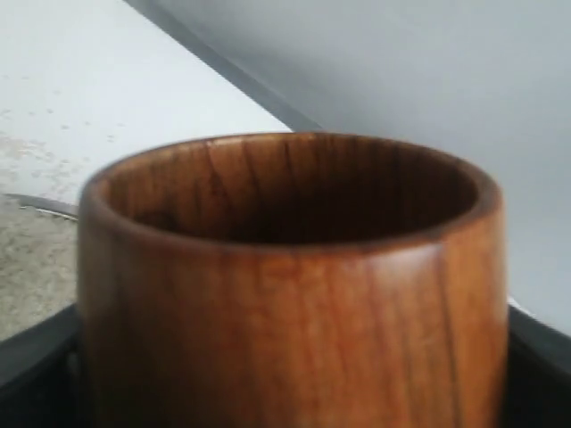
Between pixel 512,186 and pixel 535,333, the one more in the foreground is pixel 535,333.
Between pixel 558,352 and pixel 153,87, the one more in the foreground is pixel 558,352.
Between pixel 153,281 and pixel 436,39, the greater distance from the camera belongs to pixel 436,39.
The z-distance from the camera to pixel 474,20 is 33.5 centimetres.
